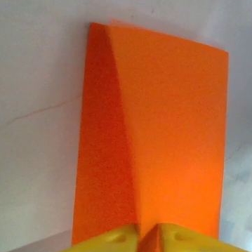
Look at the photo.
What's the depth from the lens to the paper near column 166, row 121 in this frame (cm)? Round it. 11
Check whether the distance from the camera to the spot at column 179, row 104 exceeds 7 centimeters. yes
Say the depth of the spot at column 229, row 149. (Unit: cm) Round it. 20
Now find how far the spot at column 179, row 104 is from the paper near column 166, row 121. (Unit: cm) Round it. 1
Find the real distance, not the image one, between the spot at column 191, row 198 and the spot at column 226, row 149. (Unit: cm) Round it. 7
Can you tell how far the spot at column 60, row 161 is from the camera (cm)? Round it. 9
